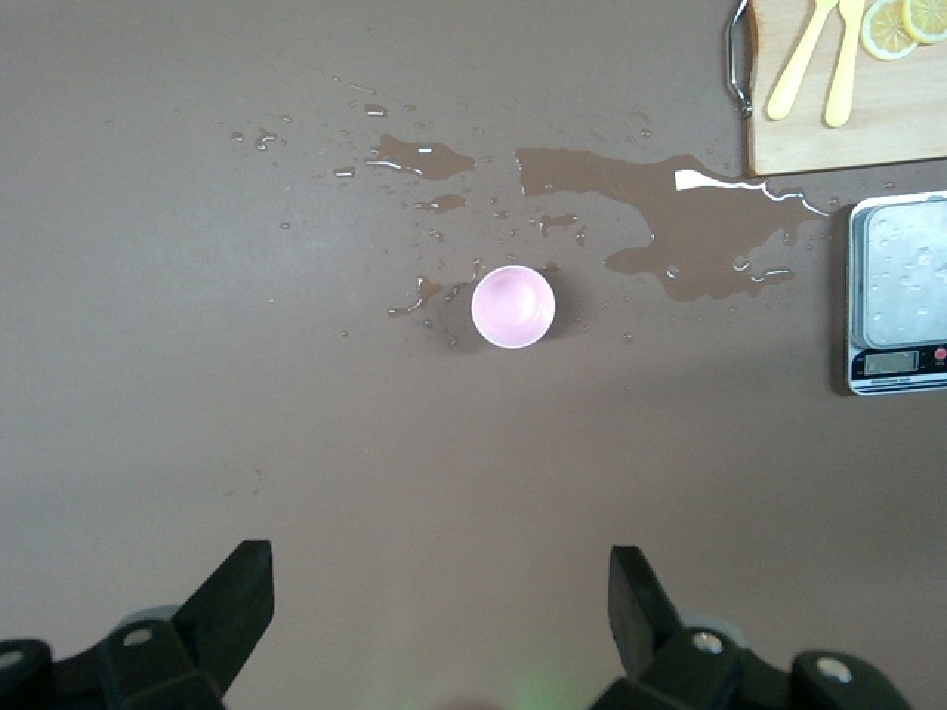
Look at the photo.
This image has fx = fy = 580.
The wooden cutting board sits 0.560 m from the camera.
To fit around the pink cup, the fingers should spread 0.079 m.
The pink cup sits 0.572 m from the camera.
